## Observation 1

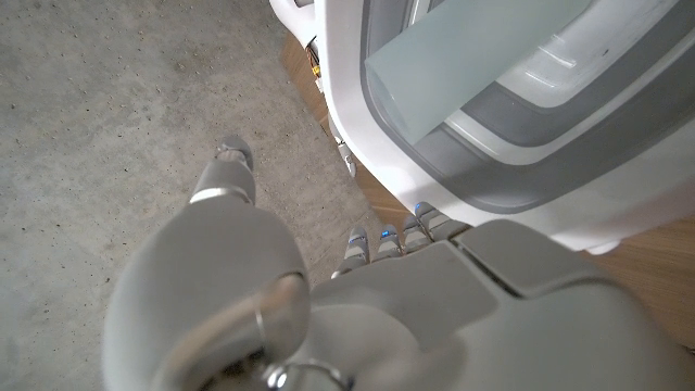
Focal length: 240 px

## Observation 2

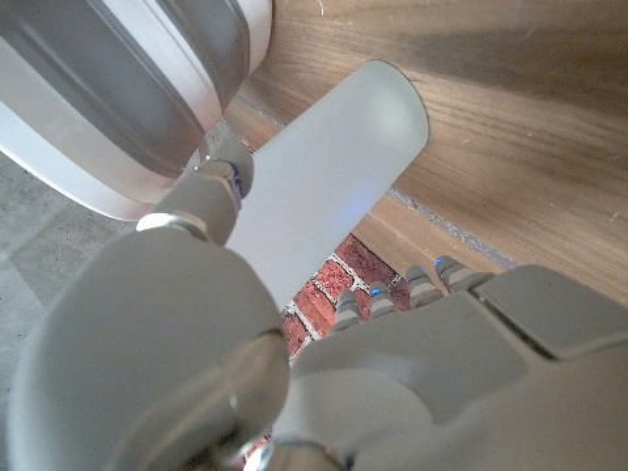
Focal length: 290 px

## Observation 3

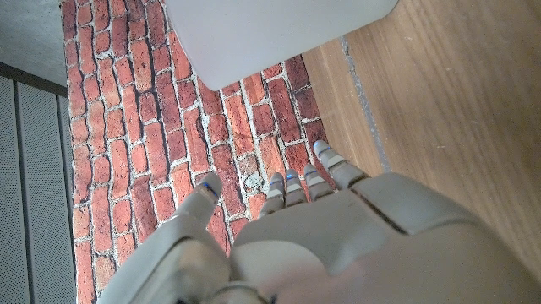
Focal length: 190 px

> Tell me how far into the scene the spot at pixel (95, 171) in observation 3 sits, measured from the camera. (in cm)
The depth is 60.8 centimeters.
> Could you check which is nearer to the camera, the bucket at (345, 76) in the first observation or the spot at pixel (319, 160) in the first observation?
The bucket at (345, 76) in the first observation.
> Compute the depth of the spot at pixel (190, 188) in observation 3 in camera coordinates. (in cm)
54.8 centimeters or so.
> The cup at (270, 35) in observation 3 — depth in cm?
That's 14.2 centimeters.
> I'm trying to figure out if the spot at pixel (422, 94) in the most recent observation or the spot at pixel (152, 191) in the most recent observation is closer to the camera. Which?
The spot at pixel (422, 94) in the most recent observation, by the look of it.
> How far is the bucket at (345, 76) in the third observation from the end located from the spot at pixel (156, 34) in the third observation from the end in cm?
Looks like 72.8 centimeters.
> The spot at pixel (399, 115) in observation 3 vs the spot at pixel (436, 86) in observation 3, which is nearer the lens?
Looks like the spot at pixel (436, 86) in observation 3.
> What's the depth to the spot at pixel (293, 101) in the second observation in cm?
Somewhere near 37.5 centimeters.
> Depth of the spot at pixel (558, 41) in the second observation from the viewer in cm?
I'd estimate 10.4 centimeters.
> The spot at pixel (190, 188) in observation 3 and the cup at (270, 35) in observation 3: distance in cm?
They're about 49.4 centimeters apart.
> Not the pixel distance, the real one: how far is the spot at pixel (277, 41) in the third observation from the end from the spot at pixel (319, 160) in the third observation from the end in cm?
My estimate is 37.3 centimeters.
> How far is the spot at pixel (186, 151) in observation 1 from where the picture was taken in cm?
Approximately 69.8 centimeters.
